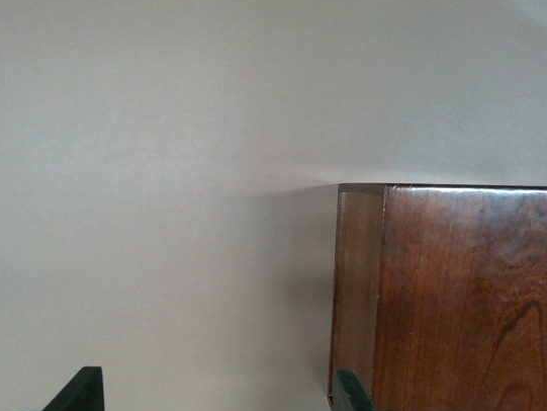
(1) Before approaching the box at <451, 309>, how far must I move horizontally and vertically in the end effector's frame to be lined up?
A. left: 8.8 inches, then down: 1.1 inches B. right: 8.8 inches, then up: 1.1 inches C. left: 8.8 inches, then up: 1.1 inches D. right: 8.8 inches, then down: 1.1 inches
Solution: D
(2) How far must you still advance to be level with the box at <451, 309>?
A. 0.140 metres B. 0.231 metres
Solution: B
